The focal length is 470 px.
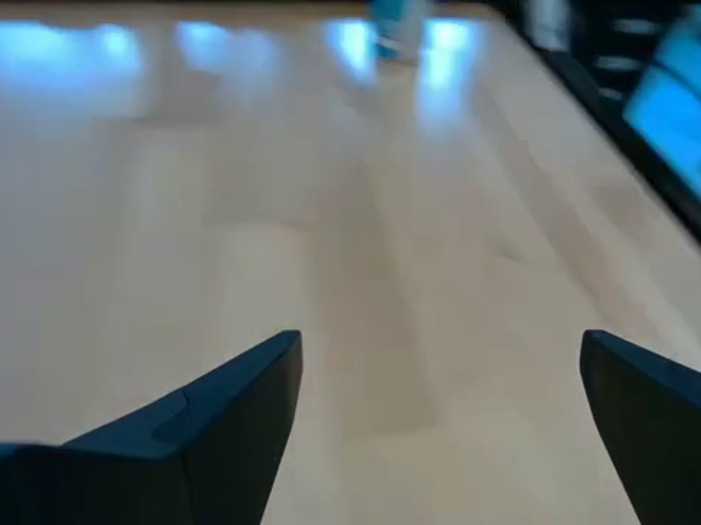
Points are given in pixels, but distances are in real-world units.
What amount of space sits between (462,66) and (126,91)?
0.875ft

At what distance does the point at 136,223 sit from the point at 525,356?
21.5 cm

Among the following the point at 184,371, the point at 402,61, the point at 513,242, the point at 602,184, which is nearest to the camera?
the point at 184,371

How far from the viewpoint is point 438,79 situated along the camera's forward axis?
38.8 centimetres

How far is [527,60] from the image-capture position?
0.42 metres

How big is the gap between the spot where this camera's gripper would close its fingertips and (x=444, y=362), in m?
0.11

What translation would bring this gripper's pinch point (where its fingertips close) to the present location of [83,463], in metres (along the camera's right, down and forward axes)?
(-0.044, -0.002, -0.063)

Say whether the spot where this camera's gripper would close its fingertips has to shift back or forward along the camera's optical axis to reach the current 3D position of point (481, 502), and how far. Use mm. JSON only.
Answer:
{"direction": "forward", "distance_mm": 68}

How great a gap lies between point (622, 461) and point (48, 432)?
0.20m

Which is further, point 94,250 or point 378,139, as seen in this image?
point 378,139

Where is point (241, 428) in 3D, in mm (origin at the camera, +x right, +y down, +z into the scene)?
(-17, 26, 76)

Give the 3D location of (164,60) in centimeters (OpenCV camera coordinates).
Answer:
(-14.4, -15.8, 38.3)

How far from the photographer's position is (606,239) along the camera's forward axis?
271 millimetres

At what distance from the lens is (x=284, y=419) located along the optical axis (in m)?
0.09

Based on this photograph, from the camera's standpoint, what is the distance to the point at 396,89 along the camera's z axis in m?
0.37

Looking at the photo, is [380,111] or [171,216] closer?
[171,216]

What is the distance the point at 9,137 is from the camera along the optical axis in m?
0.31

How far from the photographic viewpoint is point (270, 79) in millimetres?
373

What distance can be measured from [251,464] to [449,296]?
17.4 centimetres

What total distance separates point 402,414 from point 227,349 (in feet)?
0.27

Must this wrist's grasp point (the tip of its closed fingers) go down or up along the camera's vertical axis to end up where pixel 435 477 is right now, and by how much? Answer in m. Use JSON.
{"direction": "down", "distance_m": 0.064}

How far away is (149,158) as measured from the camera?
305 mm

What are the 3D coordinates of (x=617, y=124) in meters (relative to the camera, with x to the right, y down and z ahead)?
(0.207, -0.107, 0.349)

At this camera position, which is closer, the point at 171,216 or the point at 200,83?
the point at 171,216

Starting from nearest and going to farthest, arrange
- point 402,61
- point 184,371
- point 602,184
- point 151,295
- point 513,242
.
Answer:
point 184,371
point 151,295
point 513,242
point 602,184
point 402,61

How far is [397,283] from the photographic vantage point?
0.24m

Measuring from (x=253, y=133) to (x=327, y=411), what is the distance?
8.04 inches
